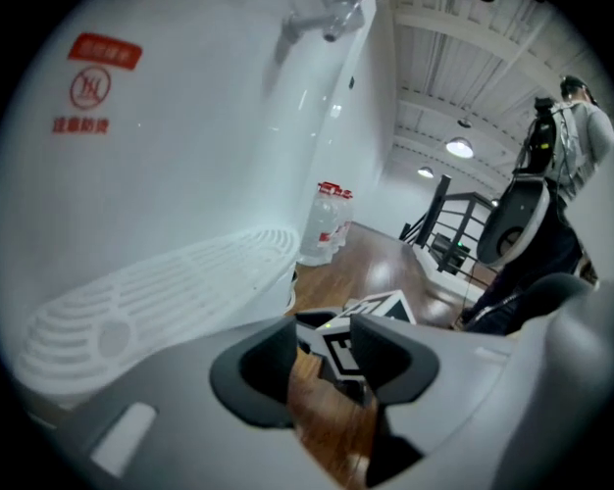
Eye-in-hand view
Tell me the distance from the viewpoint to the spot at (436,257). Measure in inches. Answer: 53.2in.
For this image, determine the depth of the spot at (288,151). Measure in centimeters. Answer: 13.2cm.
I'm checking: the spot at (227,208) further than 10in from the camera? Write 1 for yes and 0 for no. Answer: 0
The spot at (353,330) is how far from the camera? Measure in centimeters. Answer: 9.9cm.
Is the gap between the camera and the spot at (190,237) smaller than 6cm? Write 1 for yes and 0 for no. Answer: 0
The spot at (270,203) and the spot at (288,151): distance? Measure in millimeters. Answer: 56mm.
